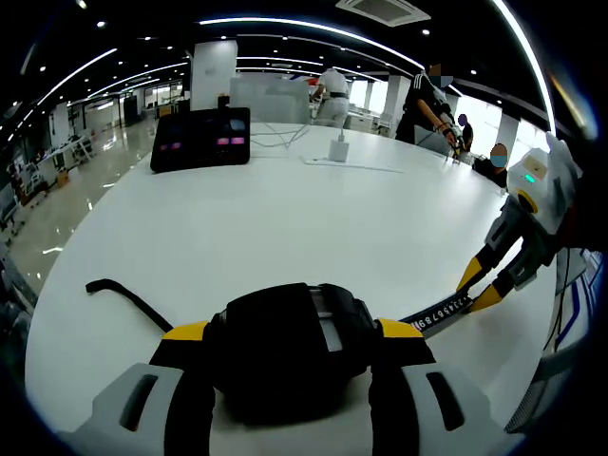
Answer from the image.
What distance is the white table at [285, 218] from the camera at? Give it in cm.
27.2
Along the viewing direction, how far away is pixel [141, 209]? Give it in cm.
24.8
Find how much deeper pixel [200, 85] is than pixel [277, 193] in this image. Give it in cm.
287.0
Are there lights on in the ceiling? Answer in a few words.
Yes, they are on.
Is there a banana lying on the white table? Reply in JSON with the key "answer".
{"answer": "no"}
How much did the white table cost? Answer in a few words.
Can't tell from the photo.
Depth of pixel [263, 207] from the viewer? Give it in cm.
28.6
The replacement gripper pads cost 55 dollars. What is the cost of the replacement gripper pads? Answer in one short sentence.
The replacement gripper pads cost 55 dollars.
